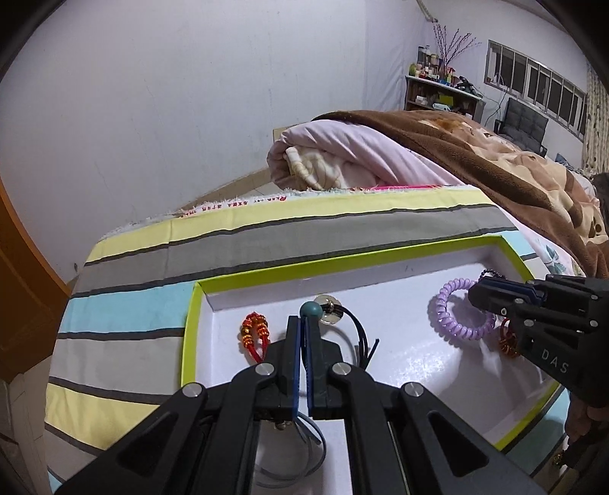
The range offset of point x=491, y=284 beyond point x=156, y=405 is 0.021 metres.
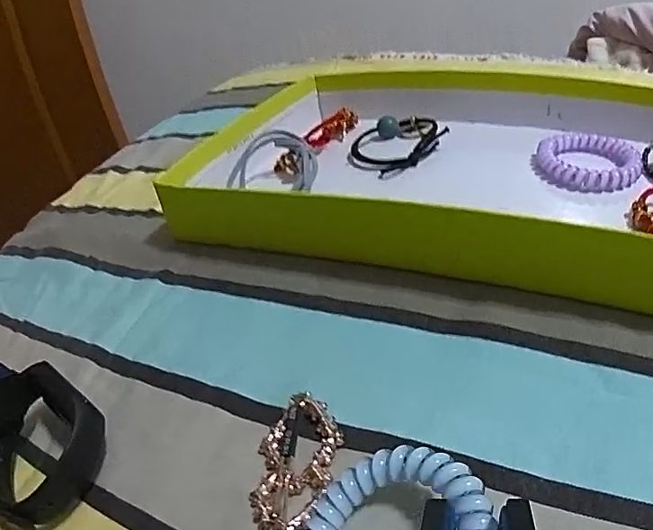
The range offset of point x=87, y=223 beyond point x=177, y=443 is 0.168 metres.
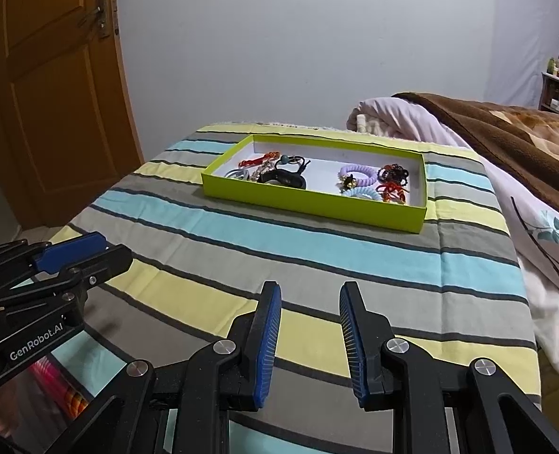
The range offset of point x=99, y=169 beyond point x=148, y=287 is 0.825 metres.
